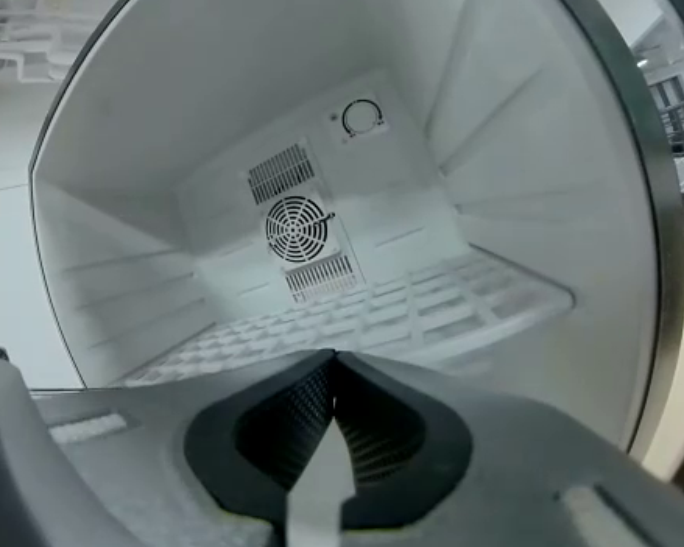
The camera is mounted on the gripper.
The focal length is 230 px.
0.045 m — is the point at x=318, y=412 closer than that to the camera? no
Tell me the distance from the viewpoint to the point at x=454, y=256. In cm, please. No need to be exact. About 25 cm.
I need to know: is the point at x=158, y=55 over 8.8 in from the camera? no
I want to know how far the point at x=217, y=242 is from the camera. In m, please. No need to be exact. That's 0.31 m.
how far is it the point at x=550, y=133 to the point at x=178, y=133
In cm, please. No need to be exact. About 30 cm, straight-line.
